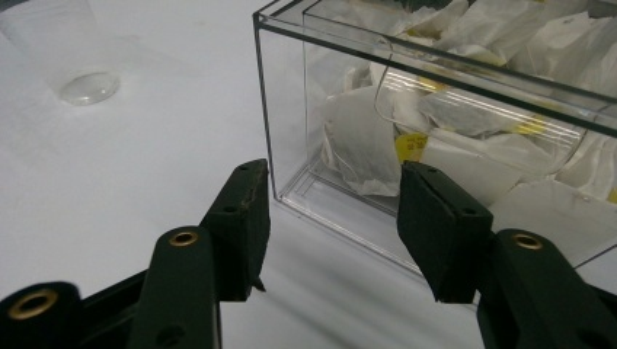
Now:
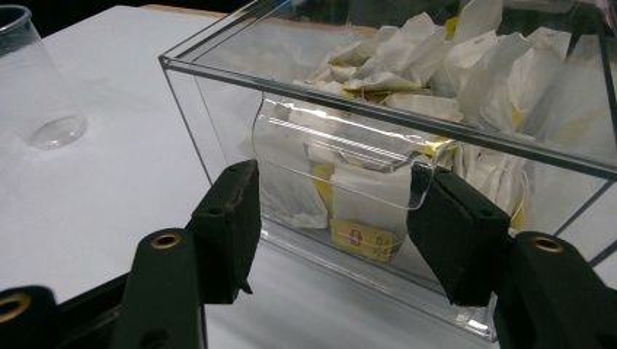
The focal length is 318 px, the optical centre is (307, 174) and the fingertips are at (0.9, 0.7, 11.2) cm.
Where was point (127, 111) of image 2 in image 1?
[162, 72]
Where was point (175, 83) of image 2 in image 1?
[264, 44]
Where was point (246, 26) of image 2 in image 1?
out of view
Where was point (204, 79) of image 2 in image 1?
[300, 42]
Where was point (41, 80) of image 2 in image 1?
[79, 30]
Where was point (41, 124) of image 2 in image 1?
[72, 77]
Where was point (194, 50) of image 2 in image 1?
[287, 9]
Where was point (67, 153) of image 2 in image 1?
[100, 111]
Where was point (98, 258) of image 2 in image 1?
[138, 222]
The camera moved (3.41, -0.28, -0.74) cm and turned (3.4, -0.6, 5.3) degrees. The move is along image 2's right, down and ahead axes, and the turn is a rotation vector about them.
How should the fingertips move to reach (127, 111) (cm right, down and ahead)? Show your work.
Match in image 1: (162, 72)
Lens distortion: small
Without the rotation = (162, 72) rotated by (-3.4, 0.6, -5.3) degrees = (160, 106)
Parallax in x = 160 - 127 = 33 px
Pixels from centre = 160 - 307 = -147 px
Depth = (focal length * move right - pixels from centre * move ahead) / parallax = (318 * 3.41 - (-147) * (-0.74)) / 33 = (1084.38 - 108.78) / 33 = 975.6 / 33 = 29.6 cm
Right of the camera ≈ -17.0 cm
Down from the camera ≈ -5.9 cm
Offset = (right, down, depth) - fingertips = (-17.0, -5.9, 29.6) - (0.9, 0.7, 11.2) = (-17.9, -6.6, 18.4) cm
Between the fingers? no
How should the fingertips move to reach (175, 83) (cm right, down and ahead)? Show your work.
Match in image 1: (264, 44)
Lens distortion: small
Without the rotation = (264, 44) rotated by (-3.4, 0.6, -5.3) degrees = (258, 70)
Parallax in x = 258 - 175 = 83 px
Pixels from centre = 258 - 307 = -49 px
Depth = (focal length * move right - pixels from centre * move ahead) / parallax = (318 * 3.41 - (-49) * (-0.74)) / 83 = (1084.38 - 36.26) / 83 = 1048.12 / 83 = 12.6 cm
Right of the camera = (x - centre x) * depth / focal length = (175 - 307) * 12.6 / 318 = -5.2 cm
Down from the camera = (y - centre y) * depth / focal length = (83 - 174) * 12.6 / 318 = -3.6 cm
Offset = (right, down, depth) - fingertips = (-5.2, -3.6, 12.6) - (0.9, 0.7, 11.2) = (-6.1, -4.3, 1.4) cm
Between the fingers? no
